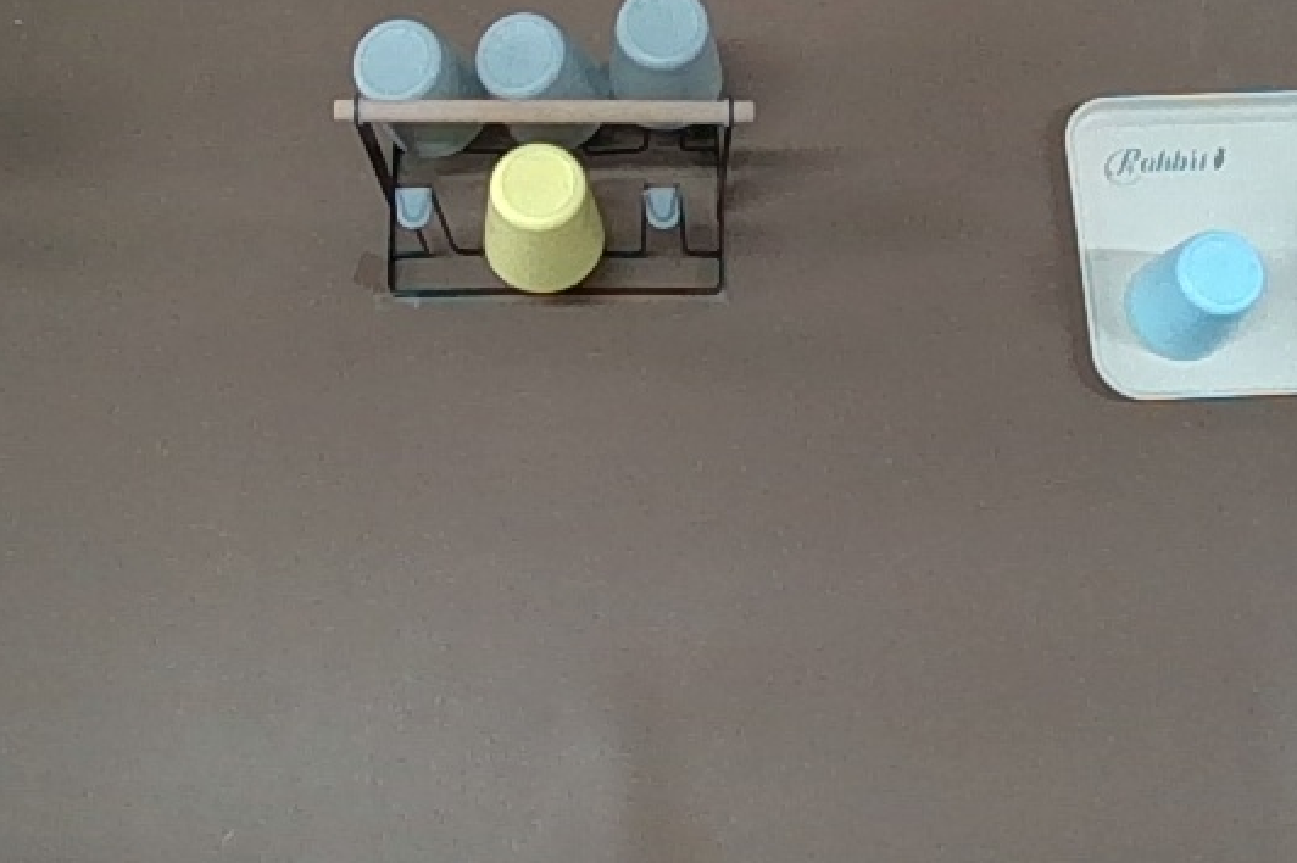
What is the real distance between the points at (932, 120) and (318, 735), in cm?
59.5
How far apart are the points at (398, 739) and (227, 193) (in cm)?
39.5
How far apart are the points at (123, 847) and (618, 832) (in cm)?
30.9
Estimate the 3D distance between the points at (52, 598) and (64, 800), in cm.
12.6
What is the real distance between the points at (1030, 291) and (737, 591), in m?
0.294
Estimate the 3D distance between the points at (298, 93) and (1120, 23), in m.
0.606
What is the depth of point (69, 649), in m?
1.028
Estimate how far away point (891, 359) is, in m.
1.094
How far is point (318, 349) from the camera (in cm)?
109.8
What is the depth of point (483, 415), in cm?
107.9
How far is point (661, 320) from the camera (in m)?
1.101
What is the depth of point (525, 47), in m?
0.982
